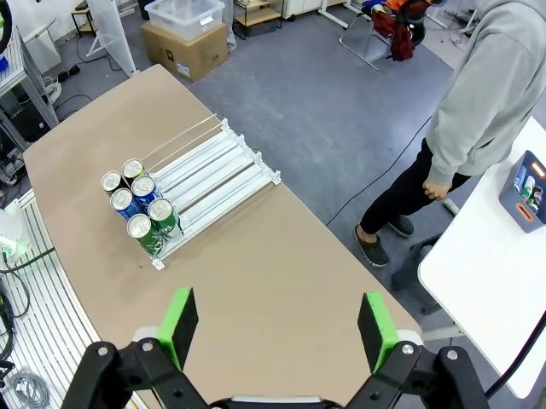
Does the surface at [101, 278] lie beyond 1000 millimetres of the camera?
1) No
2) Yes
1
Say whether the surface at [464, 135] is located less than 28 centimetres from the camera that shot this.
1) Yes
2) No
2
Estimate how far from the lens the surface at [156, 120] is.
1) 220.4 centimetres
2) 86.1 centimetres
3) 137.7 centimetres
2
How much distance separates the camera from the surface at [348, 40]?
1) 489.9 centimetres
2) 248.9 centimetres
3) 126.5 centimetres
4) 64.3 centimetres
2
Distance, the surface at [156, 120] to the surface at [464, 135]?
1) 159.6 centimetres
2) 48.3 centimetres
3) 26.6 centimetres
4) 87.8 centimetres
4
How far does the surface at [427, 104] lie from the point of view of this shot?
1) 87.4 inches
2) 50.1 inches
1
